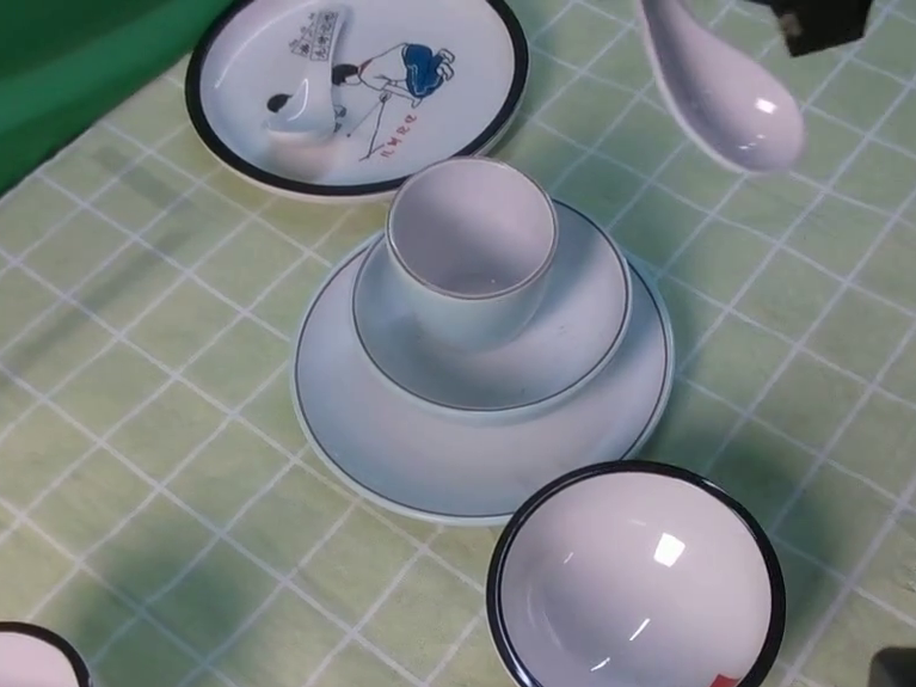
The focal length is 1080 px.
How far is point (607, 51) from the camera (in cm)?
62.6
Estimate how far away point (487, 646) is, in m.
0.451
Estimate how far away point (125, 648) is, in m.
0.455
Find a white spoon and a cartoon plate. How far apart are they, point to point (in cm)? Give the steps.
White spoon: pixel (735, 109), depth ≈ 37.3 cm
Cartoon plate: pixel (426, 63), depth ≈ 61.8 cm
Difference across the image ≈ 16.7 cm
Depth difference = 61.8 − 37.3 = 24.5 cm
Total distance = √(difference across the image² + depth difference²) = √(16.7² + 24.5²) = 29.7 cm
